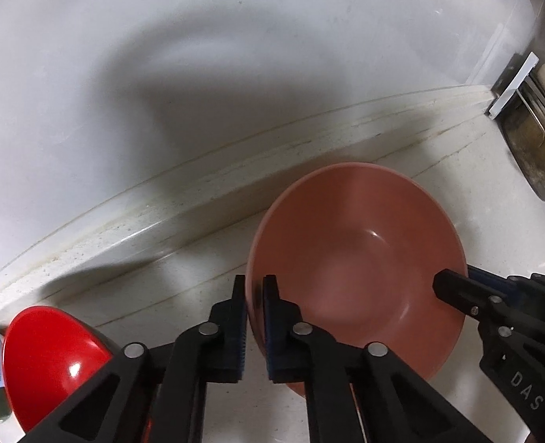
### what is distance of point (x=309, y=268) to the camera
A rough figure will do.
15 cm.

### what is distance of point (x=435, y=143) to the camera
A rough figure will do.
21 cm.

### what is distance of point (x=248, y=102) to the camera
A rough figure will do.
9 cm.

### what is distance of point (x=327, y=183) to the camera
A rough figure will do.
13 cm.

